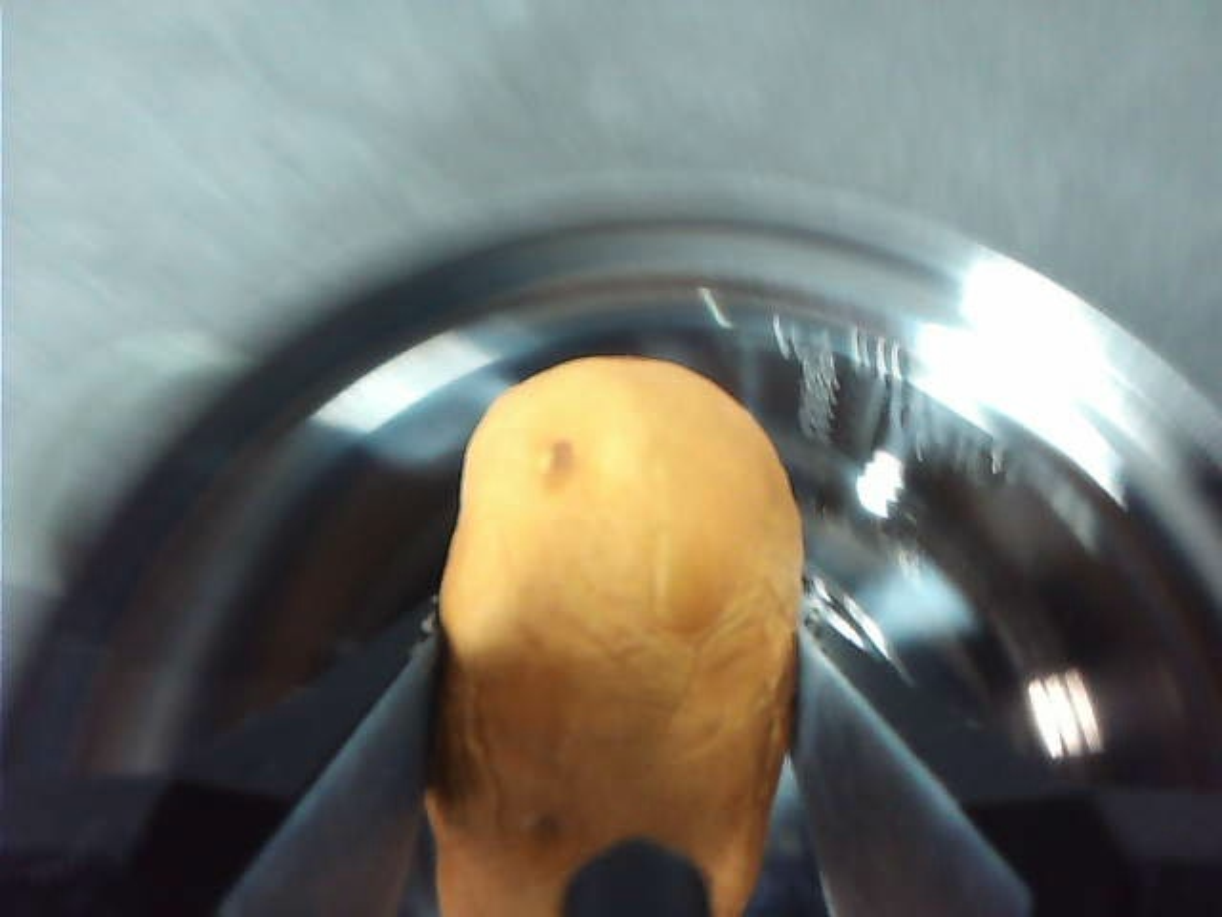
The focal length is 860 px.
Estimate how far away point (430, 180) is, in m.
0.366
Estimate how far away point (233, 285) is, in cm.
36.2
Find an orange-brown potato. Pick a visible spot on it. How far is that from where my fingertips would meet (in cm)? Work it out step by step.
Where the fingertips would meet: pixel (625, 622), depth ~ 13.4 cm
Orange-brown potato: pixel (621, 587), depth ~ 9.7 cm
Forward = object depth - fingertip depth = 9.7 - 13.4 = -3.7 cm
Right of the fingertips ~ 0.0 cm
Down from the fingertips ~ -1.1 cm
Straight-line distance = sqrt(forward**2 + right**2 + down**2) = sqrt((-3.7)**2 + 0.0**2 + (-1.1)**2) = 3.9 cm
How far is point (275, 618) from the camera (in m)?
0.191
